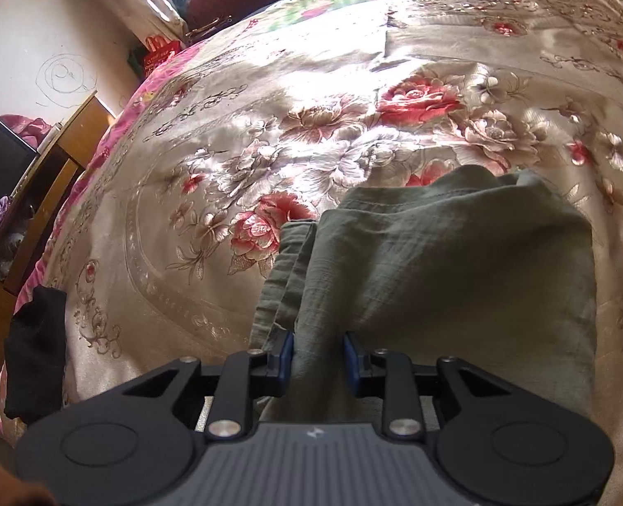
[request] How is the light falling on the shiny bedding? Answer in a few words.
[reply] Bright, with glare towards the top
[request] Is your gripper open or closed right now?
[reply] My gripper is open, with a gap between its two fingers.
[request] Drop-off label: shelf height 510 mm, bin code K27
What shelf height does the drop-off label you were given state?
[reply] The label states a shelf height of 510 mm.
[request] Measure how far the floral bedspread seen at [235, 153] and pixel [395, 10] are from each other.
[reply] ~0.45 m
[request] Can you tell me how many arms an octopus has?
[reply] Eight arms
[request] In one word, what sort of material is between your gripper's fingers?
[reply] Fabric
